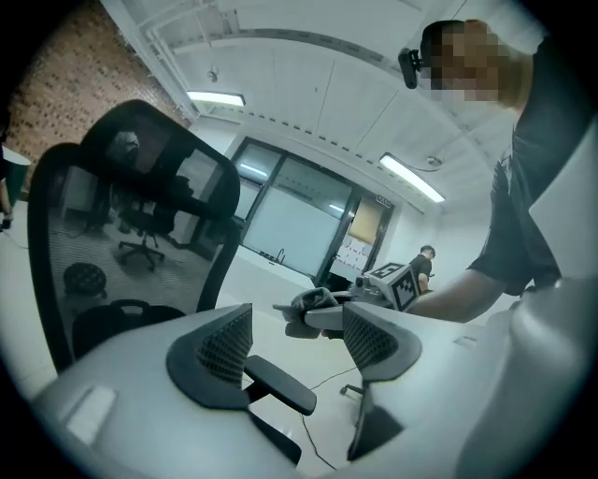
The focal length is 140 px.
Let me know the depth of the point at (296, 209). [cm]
273.8 centimeters
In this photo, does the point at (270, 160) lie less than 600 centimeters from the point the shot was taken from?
yes
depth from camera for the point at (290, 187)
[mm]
2765 millimeters
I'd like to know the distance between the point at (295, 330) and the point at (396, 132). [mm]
2464 millimeters
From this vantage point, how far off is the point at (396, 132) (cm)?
147.1 centimeters
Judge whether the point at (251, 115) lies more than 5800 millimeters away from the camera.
no
